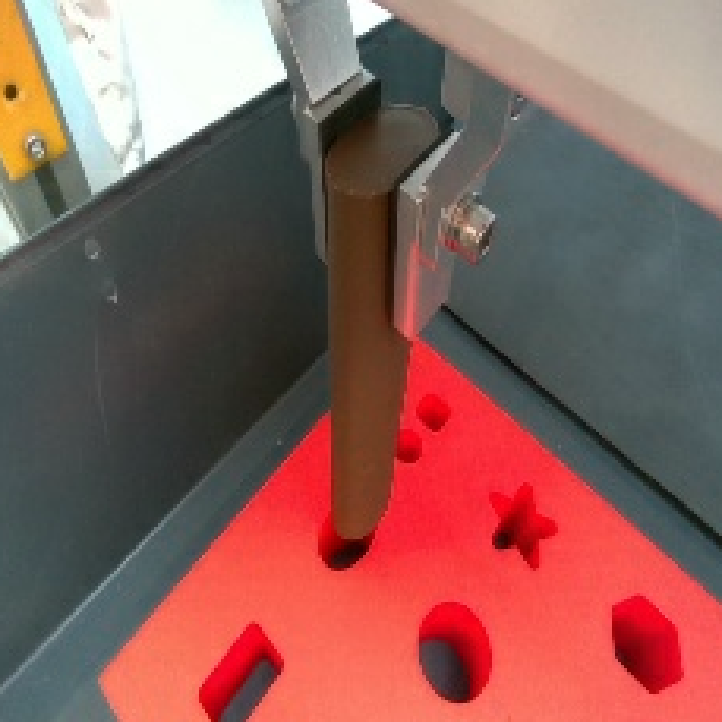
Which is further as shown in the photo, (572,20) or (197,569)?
(197,569)

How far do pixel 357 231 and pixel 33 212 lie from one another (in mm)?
230

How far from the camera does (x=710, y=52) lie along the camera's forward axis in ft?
0.20

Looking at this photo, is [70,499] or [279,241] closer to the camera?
[70,499]

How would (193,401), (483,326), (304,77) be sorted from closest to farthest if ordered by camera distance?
(304,77) → (193,401) → (483,326)

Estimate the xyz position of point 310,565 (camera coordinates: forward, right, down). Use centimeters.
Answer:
(25.2, -2.6, 7.9)

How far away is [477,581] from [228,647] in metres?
0.13

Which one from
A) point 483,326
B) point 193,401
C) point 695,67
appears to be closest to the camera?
point 695,67

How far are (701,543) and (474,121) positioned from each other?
318mm

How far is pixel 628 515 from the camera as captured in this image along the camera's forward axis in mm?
329

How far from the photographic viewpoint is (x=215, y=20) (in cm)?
33.5

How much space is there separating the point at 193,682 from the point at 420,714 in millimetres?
105

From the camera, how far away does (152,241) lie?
26.1 centimetres

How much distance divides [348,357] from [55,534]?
0.684 feet

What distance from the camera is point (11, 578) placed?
25.0cm

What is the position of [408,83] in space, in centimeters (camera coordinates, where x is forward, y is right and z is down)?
(37.2, 3.6, -15.7)

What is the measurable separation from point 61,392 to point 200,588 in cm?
10.3

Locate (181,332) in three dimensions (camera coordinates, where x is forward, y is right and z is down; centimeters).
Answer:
(28.8, -10.6, -1.2)

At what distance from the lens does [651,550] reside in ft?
0.87

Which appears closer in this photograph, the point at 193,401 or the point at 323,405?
the point at 193,401

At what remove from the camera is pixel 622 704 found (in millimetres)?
228

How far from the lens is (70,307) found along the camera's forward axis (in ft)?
0.78

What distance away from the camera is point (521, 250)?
0.38 m
